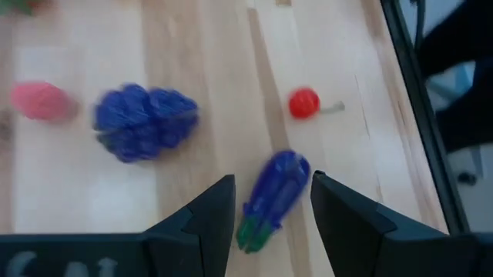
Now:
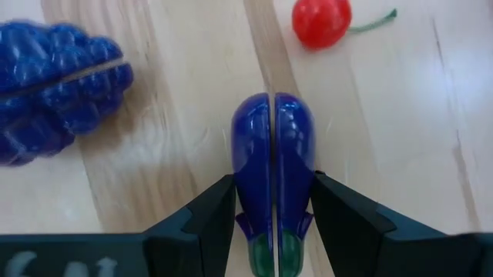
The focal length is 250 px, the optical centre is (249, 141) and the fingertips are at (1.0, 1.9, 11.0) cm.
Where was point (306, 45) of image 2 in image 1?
[295, 117]
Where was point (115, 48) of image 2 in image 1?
[192, 104]
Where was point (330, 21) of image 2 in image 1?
[308, 107]
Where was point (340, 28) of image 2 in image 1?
[313, 111]
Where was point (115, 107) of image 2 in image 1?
[187, 136]
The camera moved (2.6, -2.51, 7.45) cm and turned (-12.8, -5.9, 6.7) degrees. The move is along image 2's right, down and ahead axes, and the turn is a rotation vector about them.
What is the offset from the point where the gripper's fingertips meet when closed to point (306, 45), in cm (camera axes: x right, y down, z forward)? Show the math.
Match in image 1: (295, 117)
Lens distortion: small, but the shift is too small to rely on once the turn is undone
Estimated depth ≈ 10.8 cm
Right of the camera = (x - centre x) × depth / focal length = (306 - 249) × 10.8 / 250 = 2.5 cm
Down from the camera = (y - centre y) × depth / focal length = (45 - 141) × 10.8 / 250 = -4.1 cm
Offset = (right, down, depth) - fingertips = (2.5, -4.1, 10.8) - (1.0, 1.9, 11.0) = (1.5, -6.0, -0.2) cm
If I closed now, would that point be between the fingertips? no
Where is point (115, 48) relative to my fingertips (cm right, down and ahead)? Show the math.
Match in image 1: (192, 104)
Lens distortion: small
Corrected for the turn = (192, 104) rotated by (12.8, 5.9, -6.7) degrees = (209, 51)
Shift in x = 209 - 115 = 94 px
Pixels from centre = 209 - 249 = -40 px
Depth = (focal length × move right - pixels from centre × move ahead) / shift = (250 × 2.6 - (-40) × 7.45) / 94 = (650 - (-298)) / 94 = 948 / 94 = 10.1 cm
Right of the camera = (x - centre x) × depth / focal length = (115 - 249) × 10.1 / 250 = -5.4 cm
Down from the camera = (y - centre y) × depth / focal length = (48 - 141) × 10.1 / 250 = -3.8 cm
Offset = (right, down, depth) - fingertips = (-5.4, -3.8, 10.1) - (1.0, 1.9, 11.0) = (-6.4, -5.7, -0.9) cm
If I closed now, would that point be between the fingertips? no
